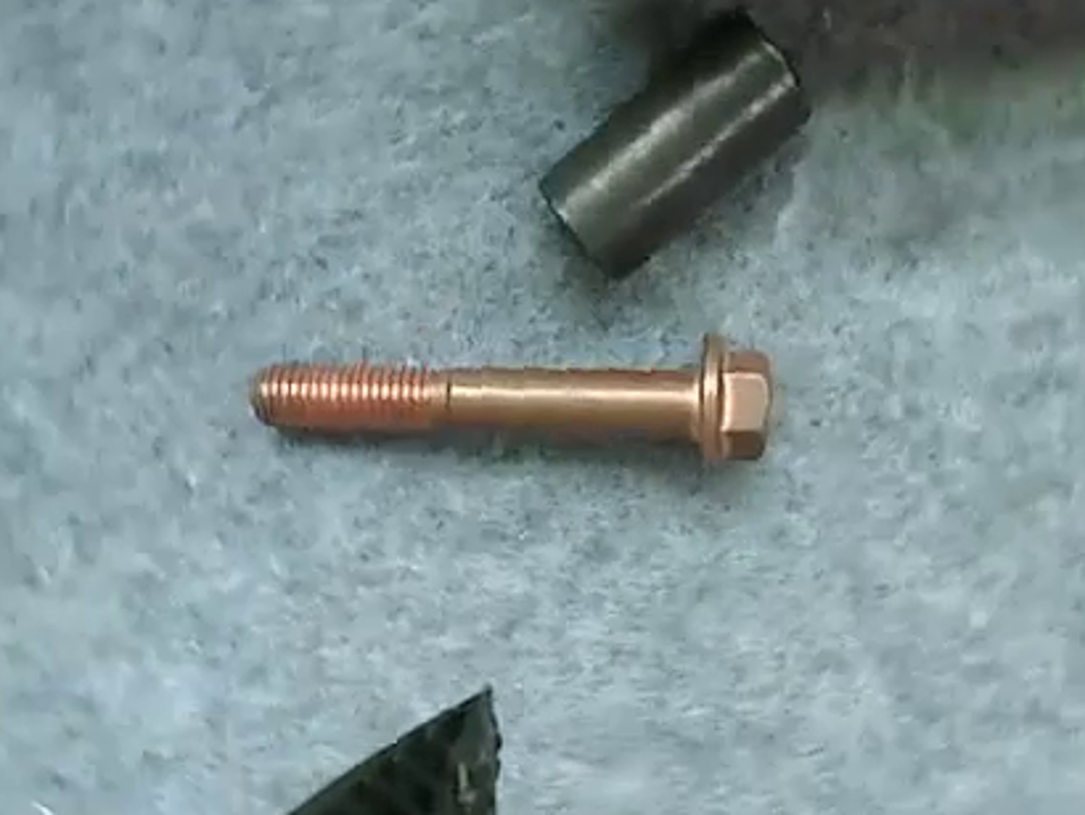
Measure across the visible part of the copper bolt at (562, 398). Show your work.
True span ≈ 7.7 cm
Endpoints: (252, 398), (771, 398)
Apparent span = 771 - 252 = 519 px
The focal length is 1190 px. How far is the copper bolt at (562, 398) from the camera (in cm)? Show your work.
Depth = focal length · true span / apparent span = 1190 · 7.7 / 519 = 17.7 cm
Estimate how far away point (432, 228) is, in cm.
17.5
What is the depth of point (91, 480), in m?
0.19
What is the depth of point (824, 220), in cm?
17.2
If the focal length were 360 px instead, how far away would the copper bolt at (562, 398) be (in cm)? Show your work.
Depth = focal length · true span / apparent span = 360 · 7.7 / 519 = 5.3 cm
